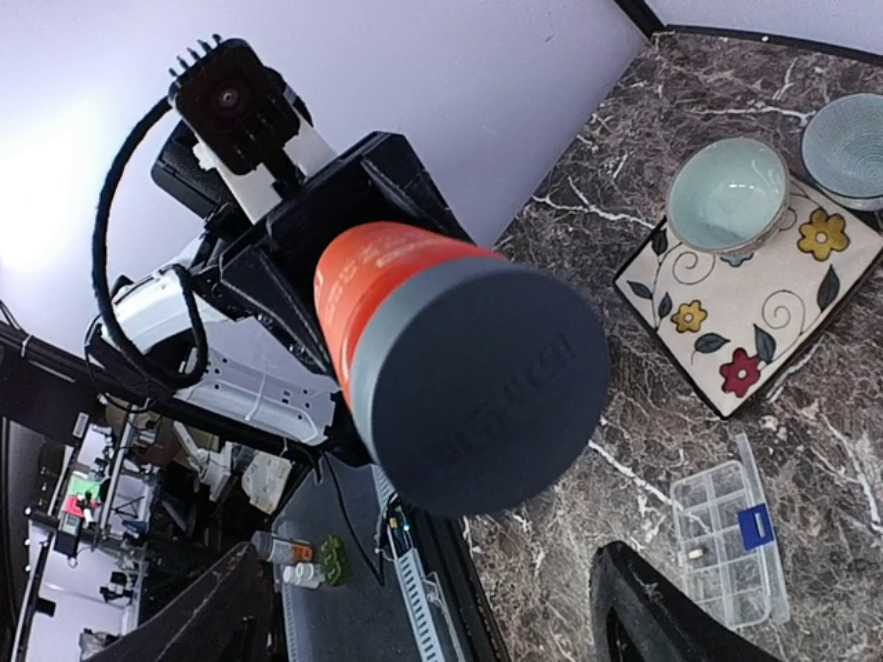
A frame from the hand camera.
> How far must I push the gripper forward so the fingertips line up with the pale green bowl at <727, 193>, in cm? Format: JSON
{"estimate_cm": 32}
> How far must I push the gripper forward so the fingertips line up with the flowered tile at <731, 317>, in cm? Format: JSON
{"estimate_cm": 26}
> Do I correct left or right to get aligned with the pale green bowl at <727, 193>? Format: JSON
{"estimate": "right"}
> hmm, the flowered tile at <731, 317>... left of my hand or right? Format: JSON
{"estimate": "right"}
